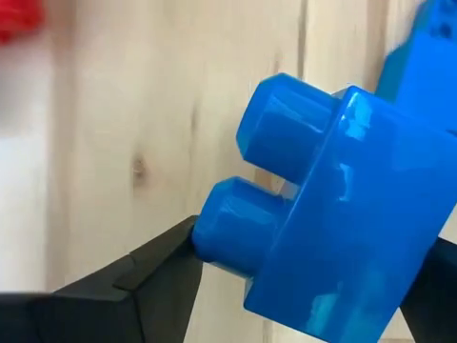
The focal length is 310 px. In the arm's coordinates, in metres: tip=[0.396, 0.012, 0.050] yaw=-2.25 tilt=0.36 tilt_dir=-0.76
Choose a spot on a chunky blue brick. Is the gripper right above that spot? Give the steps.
Chunky blue brick: pixel (358, 210)
Going straight down, the gripper lands at: (294, 228)
Error right in the picture ≈ 0.012 m
Error up in the picture ≈ 0.010 m
Picture right, in the arm's axes = (cos(yaw), sin(yaw)) = (cos(-2.25), sin(-2.25)) = (-0.628, -0.778)
Picture up, in the arm's axes = (-sin(yaw), cos(yaw)) = (0.778, -0.628)
Move = error right × picture right + error up × picture up = 0.012 × (-0.628, -0.778) + 0.010 × (0.778, -0.628) = (0.000, -0.016) m
Goal = tip + move = (0.396, 0.012) + (0.000, -0.016) = (0.396, -0.004) m
Length of the move = √(0.000² + (-0.016)²) = 0.016 m
Lined up (within 0.02 m)? 0.016 < 0.02, so yes
